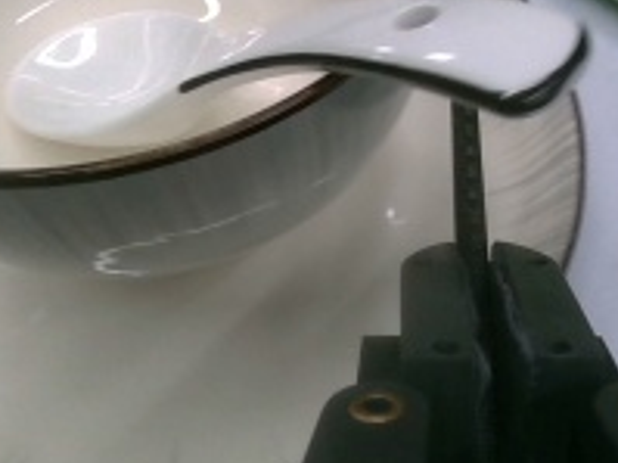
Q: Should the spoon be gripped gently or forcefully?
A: Gently
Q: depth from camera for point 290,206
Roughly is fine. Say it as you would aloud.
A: eleven centimetres
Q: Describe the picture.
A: A white spoon with a dark edge rests in a dark-rimmed bowl on a pale plate, with black gripper jaws close by.
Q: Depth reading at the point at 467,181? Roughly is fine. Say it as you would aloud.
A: eleven centimetres
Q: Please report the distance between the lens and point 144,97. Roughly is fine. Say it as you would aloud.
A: fifteen centimetres
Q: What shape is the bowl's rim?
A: Round, seen as a curve
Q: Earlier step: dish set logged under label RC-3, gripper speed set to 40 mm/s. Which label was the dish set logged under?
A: RC-3
